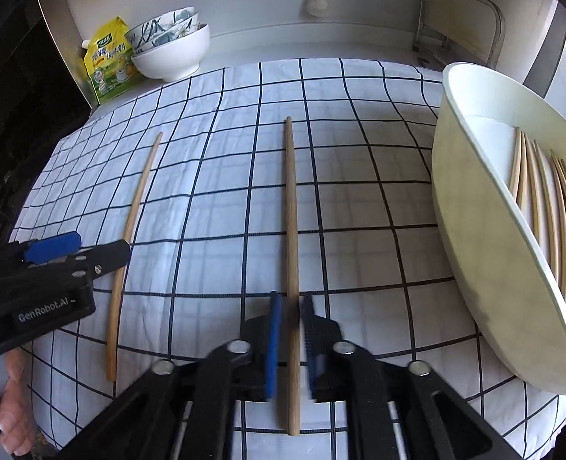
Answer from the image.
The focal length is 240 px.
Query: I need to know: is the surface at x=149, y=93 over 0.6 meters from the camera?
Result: No.
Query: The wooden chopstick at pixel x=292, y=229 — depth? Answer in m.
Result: 0.152 meters.
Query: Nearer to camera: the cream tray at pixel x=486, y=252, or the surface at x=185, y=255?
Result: The cream tray at pixel x=486, y=252.
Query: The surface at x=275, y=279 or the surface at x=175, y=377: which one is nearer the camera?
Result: The surface at x=175, y=377.
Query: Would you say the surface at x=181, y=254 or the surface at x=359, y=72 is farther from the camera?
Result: The surface at x=359, y=72.
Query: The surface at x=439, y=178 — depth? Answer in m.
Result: 0.120 meters.
